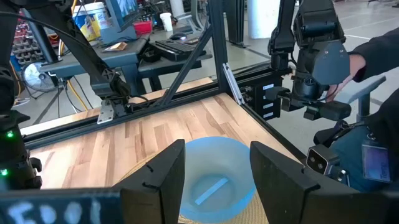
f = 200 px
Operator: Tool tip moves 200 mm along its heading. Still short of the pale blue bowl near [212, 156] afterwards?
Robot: yes
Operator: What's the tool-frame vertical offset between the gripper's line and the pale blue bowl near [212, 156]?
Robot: 167 mm down
